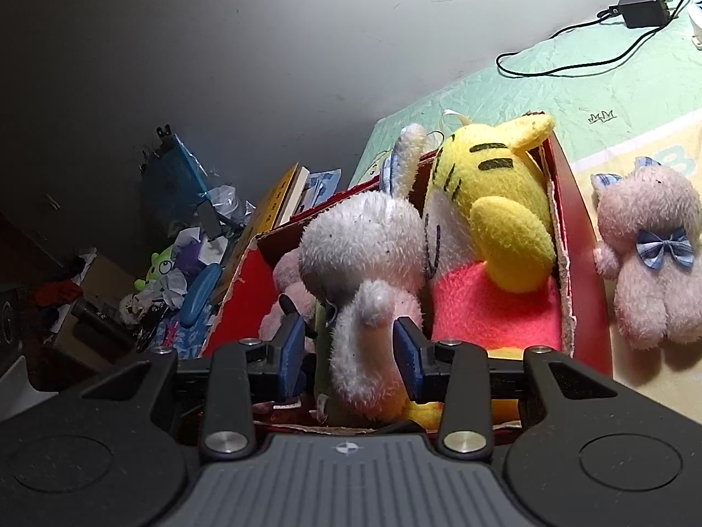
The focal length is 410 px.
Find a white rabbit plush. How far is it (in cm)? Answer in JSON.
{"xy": [363, 250], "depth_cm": 20.4}
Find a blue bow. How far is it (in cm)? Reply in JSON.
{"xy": [651, 245], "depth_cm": 19.8}
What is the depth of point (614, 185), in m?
0.223
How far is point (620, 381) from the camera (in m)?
0.204
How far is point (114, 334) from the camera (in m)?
0.954
